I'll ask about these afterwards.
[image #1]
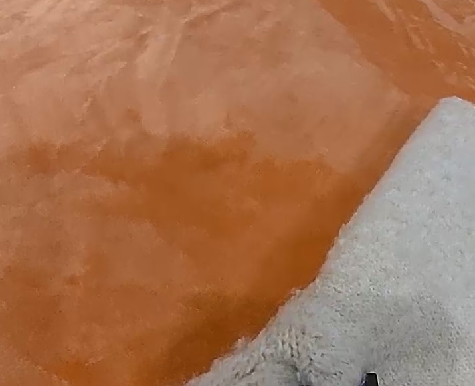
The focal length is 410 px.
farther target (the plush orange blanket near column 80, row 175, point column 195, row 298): The plush orange blanket near column 80, row 175.
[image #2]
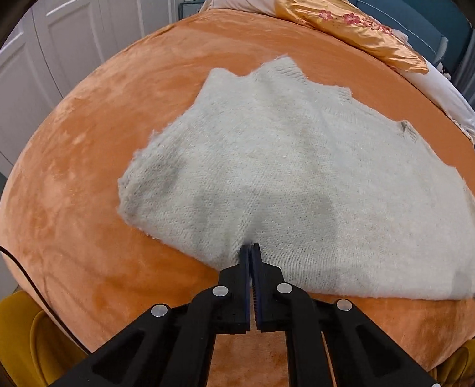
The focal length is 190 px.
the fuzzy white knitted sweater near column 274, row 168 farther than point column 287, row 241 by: 25mm.
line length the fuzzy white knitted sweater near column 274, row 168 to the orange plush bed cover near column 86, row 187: 173mm.
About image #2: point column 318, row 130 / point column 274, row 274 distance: 153mm.
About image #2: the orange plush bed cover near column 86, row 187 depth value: 141mm.
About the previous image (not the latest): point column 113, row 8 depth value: 227mm.
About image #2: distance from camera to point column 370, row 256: 125mm.
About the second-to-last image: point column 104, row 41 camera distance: 203mm.
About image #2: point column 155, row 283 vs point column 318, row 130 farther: Point column 318, row 130.
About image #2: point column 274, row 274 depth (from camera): 89mm.
